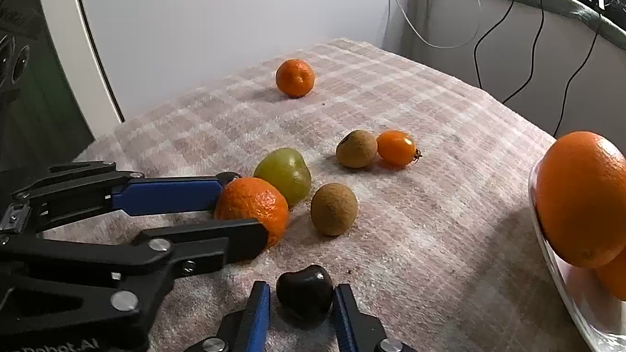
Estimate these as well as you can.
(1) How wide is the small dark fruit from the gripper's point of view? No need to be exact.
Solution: 24 mm
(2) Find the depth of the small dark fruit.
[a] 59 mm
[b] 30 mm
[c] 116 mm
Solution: [c] 116 mm
